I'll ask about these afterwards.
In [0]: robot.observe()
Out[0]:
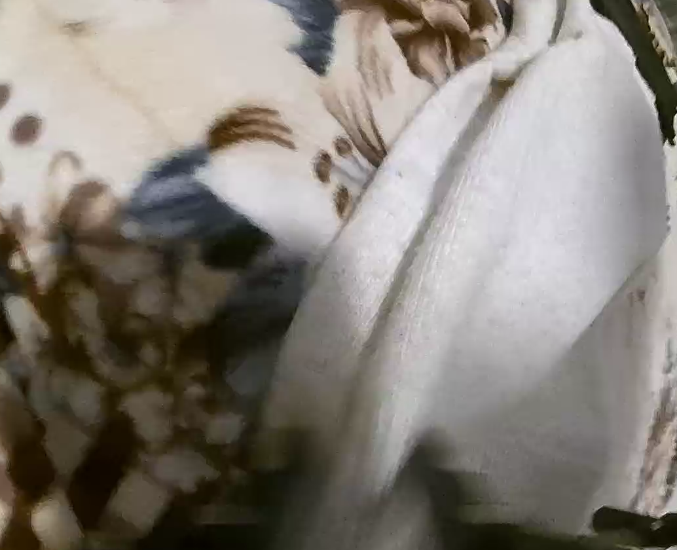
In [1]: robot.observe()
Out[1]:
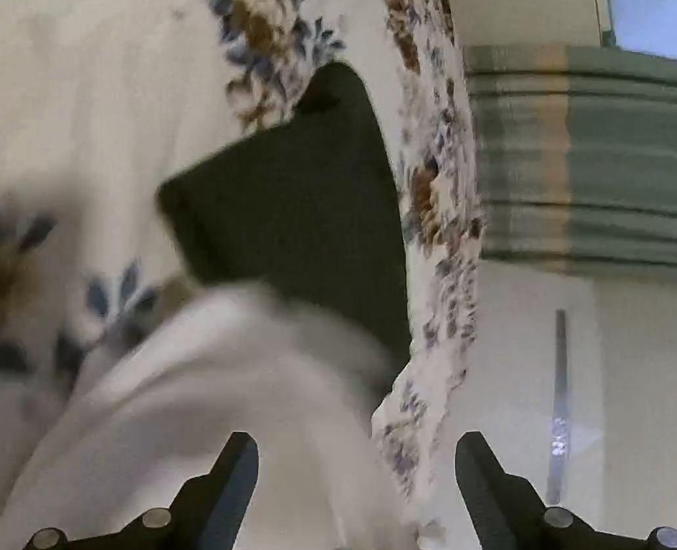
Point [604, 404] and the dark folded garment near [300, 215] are 1.12 metres apart.
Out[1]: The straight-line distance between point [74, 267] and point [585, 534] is 0.21 metres.
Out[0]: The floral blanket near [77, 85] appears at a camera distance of 0.10 metres.
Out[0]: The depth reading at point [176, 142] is 0.12 metres.
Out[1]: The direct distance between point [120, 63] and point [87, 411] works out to 0.17 metres.
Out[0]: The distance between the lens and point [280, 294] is 0.13 metres.
